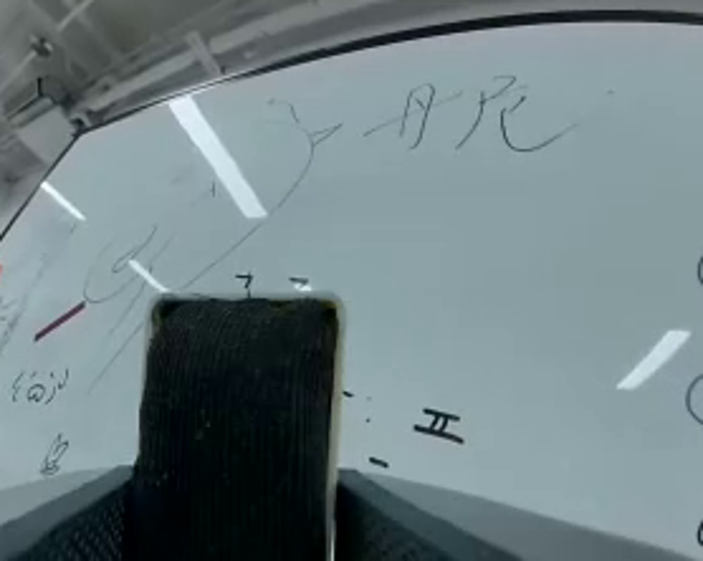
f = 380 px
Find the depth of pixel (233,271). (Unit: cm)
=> 27.8 cm.
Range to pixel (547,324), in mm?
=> 196 mm.
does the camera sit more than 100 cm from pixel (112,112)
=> Yes.
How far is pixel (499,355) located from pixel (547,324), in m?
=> 0.030 m.
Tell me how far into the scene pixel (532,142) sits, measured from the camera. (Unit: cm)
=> 26.6 cm.
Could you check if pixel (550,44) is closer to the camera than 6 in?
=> No.
